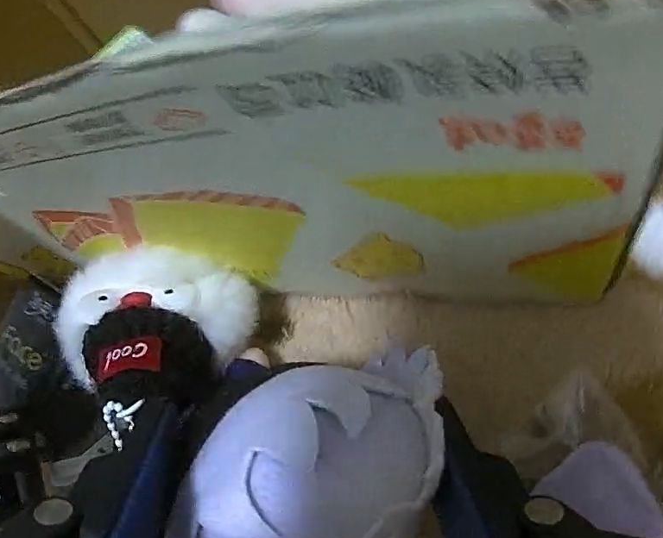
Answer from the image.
Check if the spot at [434, 445] is closer to camera than the spot at [142, 185].
[A] No [B] Yes
B
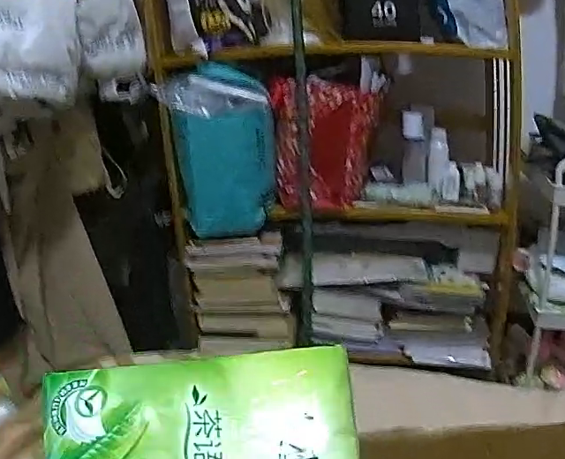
Check if the spot at [524, 224] is closer to camera than the spot at [437, 92].
[A] Yes [B] No
A
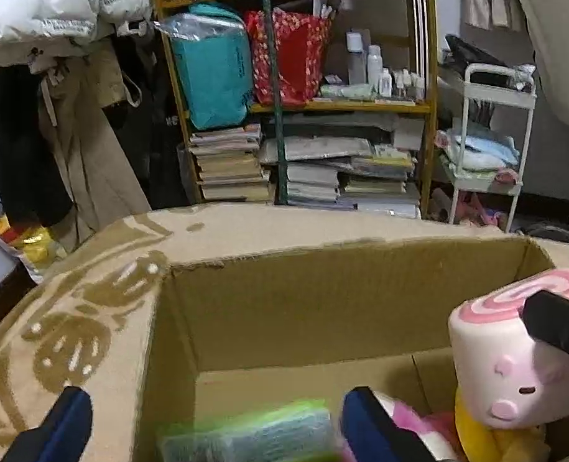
Check if the spot at [293, 16] is closer to camera than the spot at [201, 313].
[A] Yes [B] No
B
